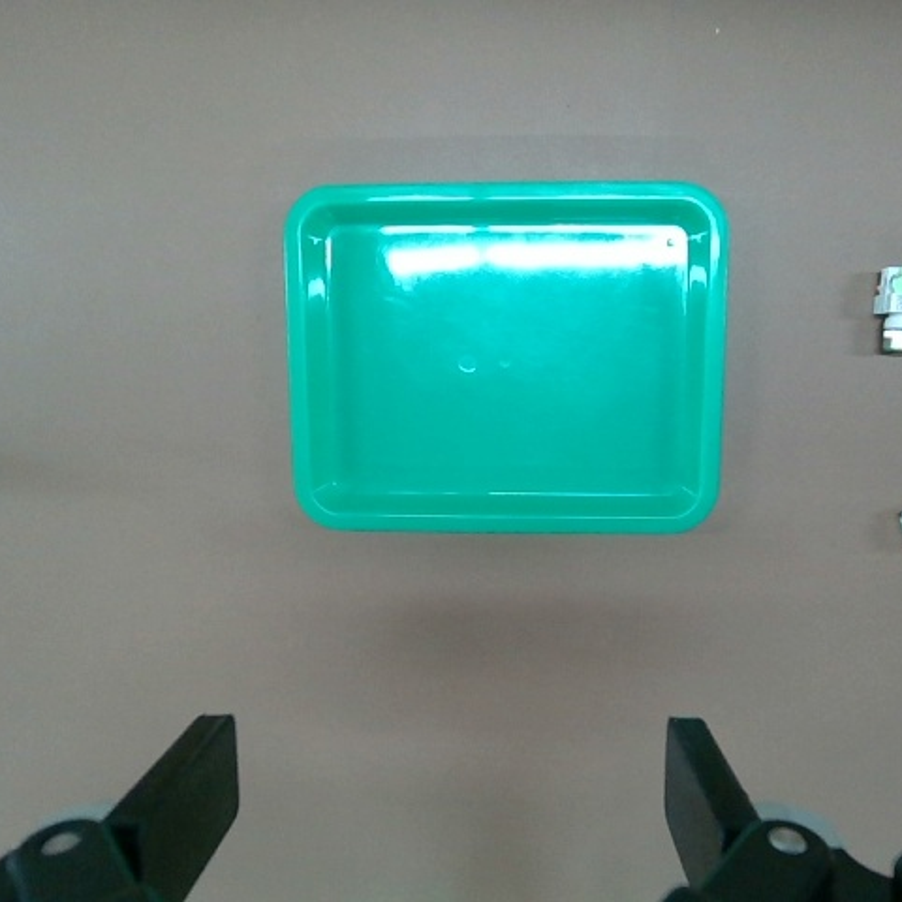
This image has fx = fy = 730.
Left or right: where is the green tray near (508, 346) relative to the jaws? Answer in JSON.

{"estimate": "right"}

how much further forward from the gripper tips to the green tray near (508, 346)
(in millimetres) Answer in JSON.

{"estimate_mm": 427}

